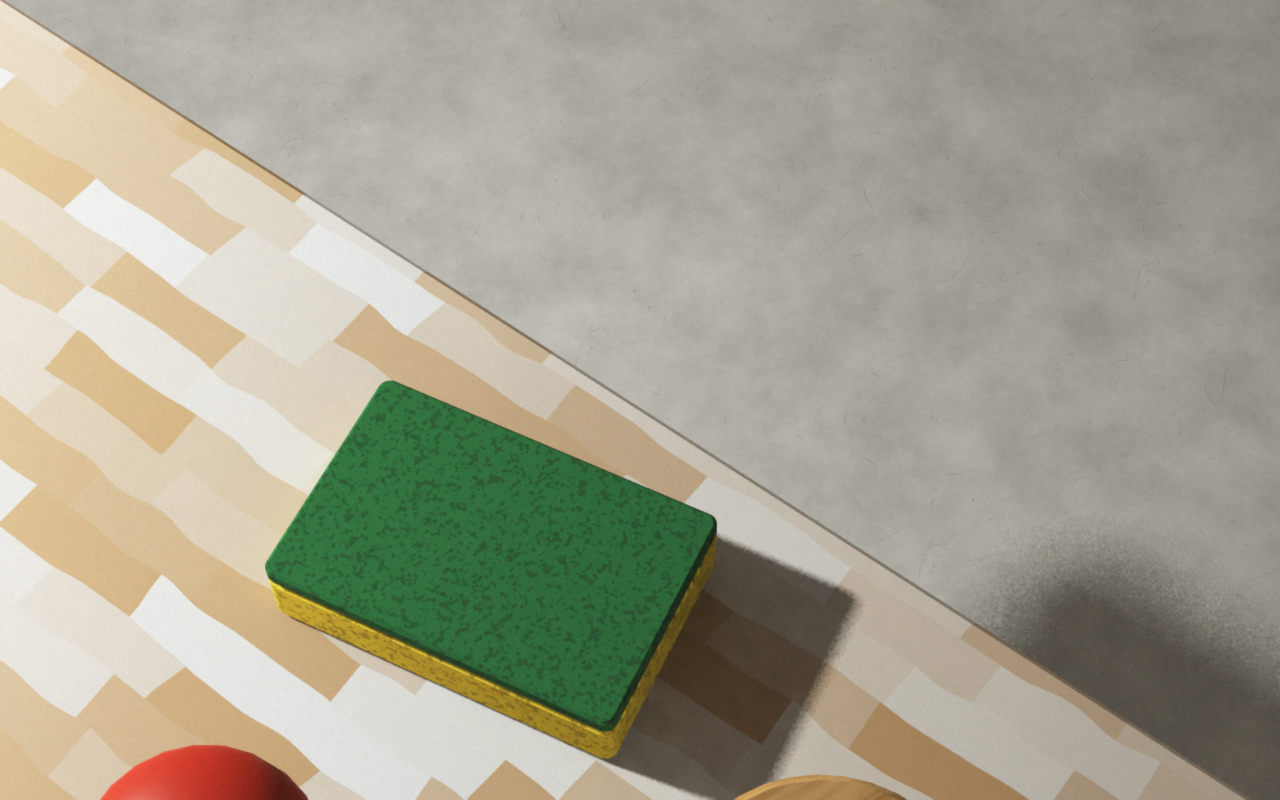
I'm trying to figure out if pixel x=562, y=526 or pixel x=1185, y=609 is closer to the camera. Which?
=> pixel x=562, y=526
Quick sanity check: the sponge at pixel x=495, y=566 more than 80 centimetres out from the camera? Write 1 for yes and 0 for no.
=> 0
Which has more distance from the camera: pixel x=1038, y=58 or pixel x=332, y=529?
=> pixel x=1038, y=58
